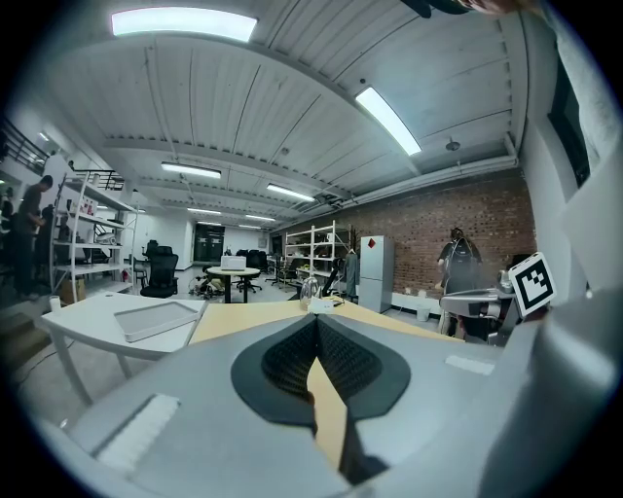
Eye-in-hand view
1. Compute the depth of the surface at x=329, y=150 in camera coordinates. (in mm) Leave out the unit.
2237
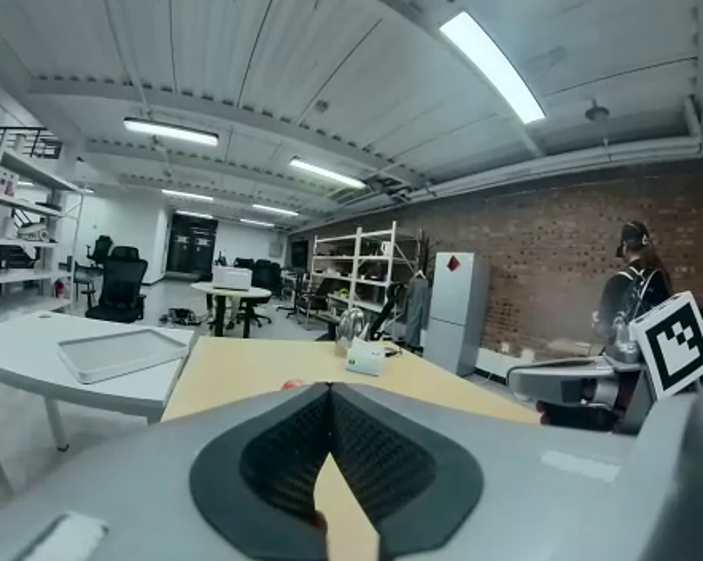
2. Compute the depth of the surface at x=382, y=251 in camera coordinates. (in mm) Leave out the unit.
4017
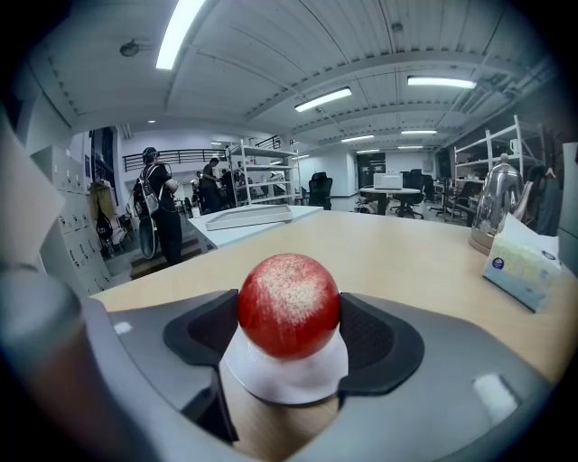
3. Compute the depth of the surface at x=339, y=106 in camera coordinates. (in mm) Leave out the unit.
2697
